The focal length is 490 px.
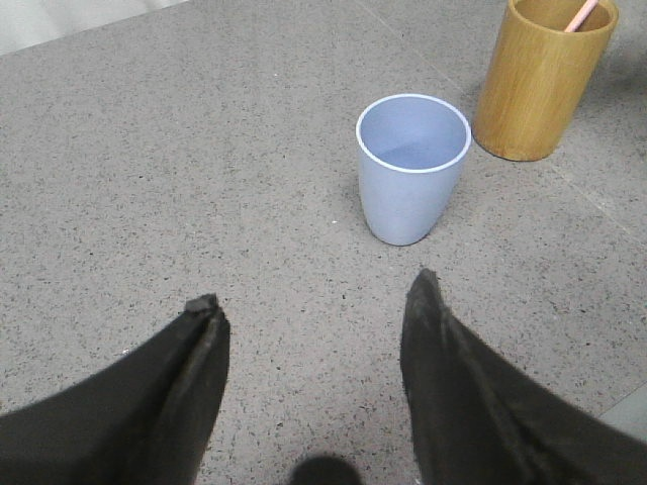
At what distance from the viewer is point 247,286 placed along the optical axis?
0.392 m

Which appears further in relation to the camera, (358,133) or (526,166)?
(526,166)

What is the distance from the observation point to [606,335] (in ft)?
1.174

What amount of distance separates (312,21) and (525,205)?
355 millimetres

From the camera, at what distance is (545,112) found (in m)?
0.417

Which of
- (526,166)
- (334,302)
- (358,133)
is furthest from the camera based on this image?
(526,166)

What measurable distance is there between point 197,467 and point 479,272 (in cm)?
32.8

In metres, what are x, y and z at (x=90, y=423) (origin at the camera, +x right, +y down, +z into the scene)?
(-0.031, 0.027, 0.067)

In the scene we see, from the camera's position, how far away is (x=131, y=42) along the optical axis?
1.976 feet

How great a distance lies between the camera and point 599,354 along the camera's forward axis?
350mm

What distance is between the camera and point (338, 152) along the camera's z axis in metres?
0.480

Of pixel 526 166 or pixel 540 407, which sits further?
pixel 526 166

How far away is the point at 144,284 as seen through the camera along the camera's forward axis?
396 millimetres

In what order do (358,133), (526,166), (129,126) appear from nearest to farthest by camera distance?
(358,133)
(526,166)
(129,126)

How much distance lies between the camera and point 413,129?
0.382 meters

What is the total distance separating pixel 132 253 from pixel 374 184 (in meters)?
0.213

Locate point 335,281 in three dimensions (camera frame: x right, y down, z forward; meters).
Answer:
(0.008, 0.049, 0.392)

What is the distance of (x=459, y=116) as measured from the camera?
346 millimetres

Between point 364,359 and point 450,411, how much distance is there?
0.267 meters

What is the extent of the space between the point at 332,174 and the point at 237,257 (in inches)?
4.75

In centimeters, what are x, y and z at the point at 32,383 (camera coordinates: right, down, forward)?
(-20.3, 11.4, 34.9)

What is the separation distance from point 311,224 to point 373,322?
0.104 meters

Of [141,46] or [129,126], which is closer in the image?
[129,126]
